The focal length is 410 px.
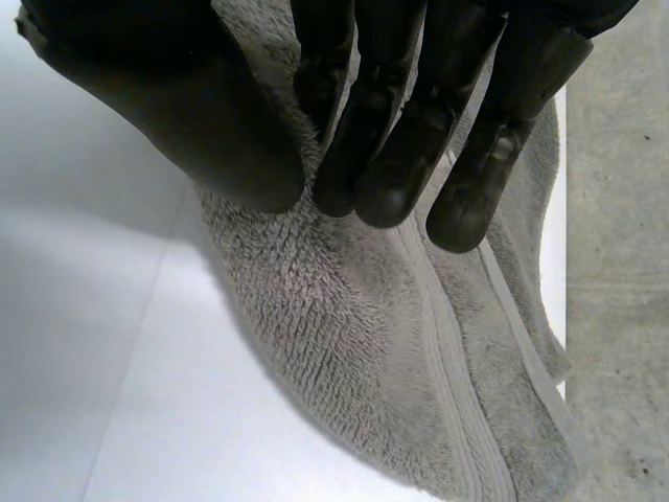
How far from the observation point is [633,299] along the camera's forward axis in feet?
1.659

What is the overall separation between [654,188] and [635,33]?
272 mm

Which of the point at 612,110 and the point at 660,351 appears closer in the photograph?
the point at 660,351

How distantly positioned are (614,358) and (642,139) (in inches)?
12.02

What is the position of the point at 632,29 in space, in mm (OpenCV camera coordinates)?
(468, -337, 632)

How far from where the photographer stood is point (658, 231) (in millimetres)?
515

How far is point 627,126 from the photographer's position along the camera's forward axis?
23.01 inches

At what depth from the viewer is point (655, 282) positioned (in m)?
0.498

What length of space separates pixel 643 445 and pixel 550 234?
0.253 m

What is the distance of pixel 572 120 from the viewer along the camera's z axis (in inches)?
25.23

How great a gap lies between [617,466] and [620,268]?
23.7 centimetres

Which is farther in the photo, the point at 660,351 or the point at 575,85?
the point at 575,85

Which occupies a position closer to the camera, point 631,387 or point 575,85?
point 631,387

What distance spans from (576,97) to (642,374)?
0.427 m

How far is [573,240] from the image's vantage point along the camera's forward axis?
0.576 metres

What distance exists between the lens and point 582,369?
1.686ft

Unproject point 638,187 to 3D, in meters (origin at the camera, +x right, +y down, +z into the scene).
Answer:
(0.413, -0.080, 0.548)

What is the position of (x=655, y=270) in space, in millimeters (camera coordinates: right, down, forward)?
(401, 28, 503)

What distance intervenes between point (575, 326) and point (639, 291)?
3.34 inches

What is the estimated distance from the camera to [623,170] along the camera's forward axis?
56.7 centimetres

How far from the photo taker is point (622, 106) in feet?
1.970
